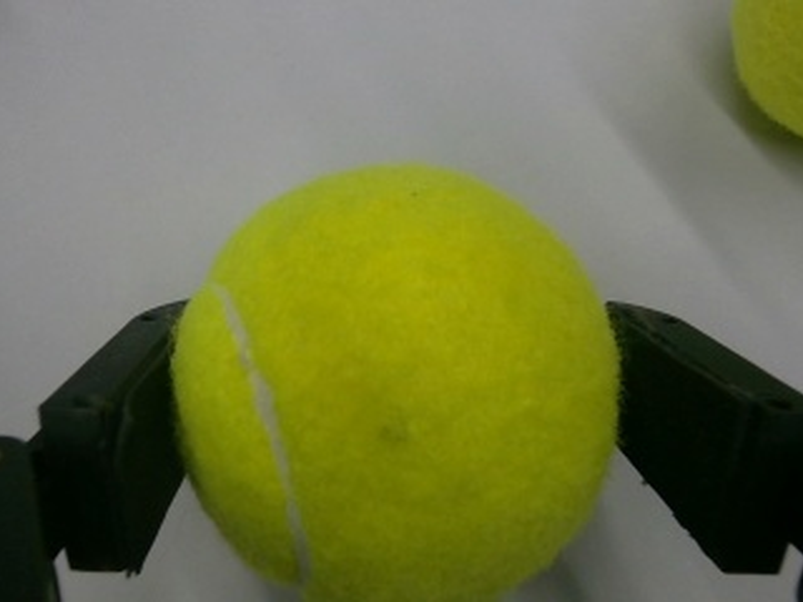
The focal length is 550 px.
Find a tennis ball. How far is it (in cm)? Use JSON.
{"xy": [395, 359], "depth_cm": 4.9}
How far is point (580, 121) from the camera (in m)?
0.139
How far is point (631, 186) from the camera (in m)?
0.132
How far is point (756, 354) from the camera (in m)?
0.118
